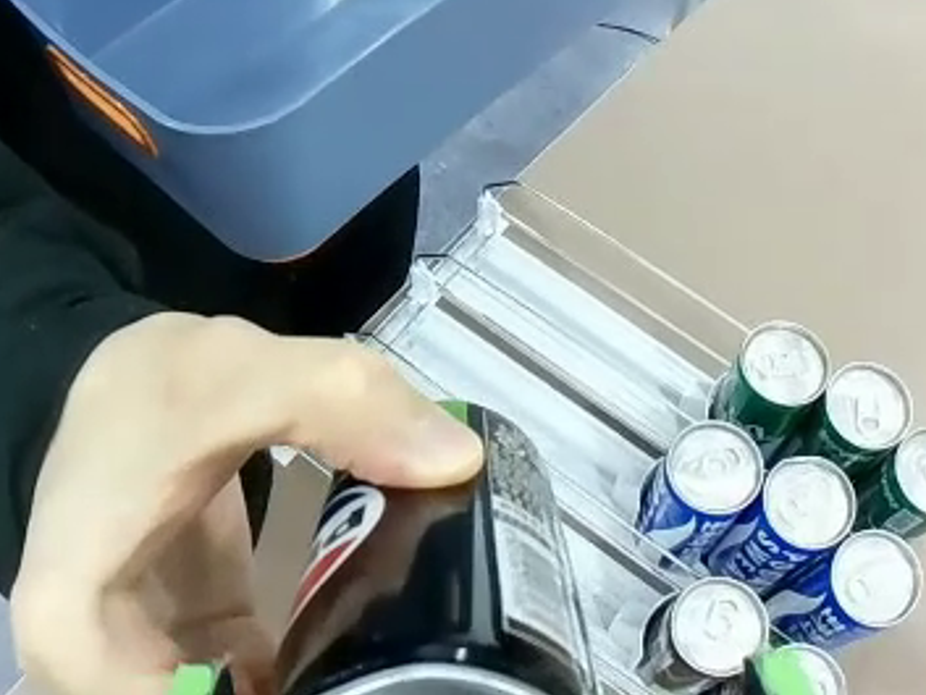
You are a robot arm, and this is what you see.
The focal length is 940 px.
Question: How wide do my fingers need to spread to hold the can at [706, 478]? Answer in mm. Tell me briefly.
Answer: Measured across, the can at [706, 478] comes to 48 mm.

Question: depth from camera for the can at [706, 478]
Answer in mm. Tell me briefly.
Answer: Along the camera's viewing axis, the can at [706, 478] is 477 mm out.

